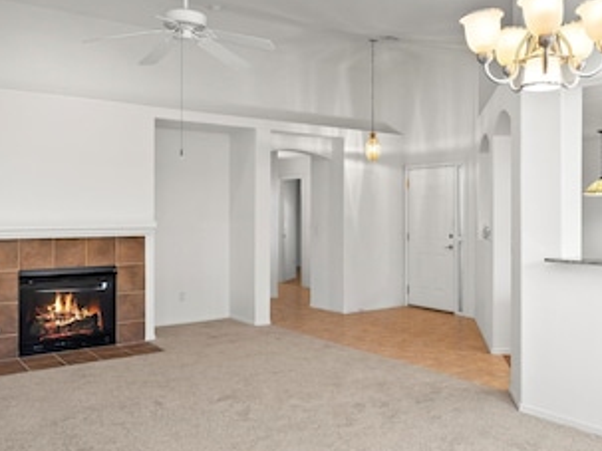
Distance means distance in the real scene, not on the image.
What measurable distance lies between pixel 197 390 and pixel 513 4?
153 inches

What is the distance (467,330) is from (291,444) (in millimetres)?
3932

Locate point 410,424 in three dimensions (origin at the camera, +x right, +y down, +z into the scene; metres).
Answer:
(0.72, 1.29, 4.07)

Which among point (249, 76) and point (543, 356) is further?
point (249, 76)

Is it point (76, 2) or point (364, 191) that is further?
point (364, 191)

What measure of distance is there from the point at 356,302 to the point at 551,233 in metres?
4.55

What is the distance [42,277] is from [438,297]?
194 inches

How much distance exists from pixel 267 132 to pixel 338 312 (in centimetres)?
262

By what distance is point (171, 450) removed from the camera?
375 cm

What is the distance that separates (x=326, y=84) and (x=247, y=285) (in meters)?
2.86

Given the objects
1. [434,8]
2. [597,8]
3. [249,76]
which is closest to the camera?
[597,8]

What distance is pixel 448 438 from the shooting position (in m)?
3.81

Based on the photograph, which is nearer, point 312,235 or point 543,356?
point 543,356

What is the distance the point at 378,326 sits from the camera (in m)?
7.47

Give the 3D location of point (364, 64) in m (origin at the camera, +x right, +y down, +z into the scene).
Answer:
(0.90, -2.24, 8.56)

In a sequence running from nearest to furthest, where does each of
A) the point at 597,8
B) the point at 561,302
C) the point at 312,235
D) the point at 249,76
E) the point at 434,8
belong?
the point at 597,8 < the point at 561,302 < the point at 434,8 < the point at 249,76 < the point at 312,235

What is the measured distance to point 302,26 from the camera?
6.60 meters

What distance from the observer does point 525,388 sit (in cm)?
428

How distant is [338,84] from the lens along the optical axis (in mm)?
8426

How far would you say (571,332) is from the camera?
4034 mm

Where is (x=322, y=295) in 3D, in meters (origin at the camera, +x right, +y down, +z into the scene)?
(0.33, 0.97, 8.80)

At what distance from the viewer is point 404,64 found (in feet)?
28.5

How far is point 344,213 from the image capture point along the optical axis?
8352 mm
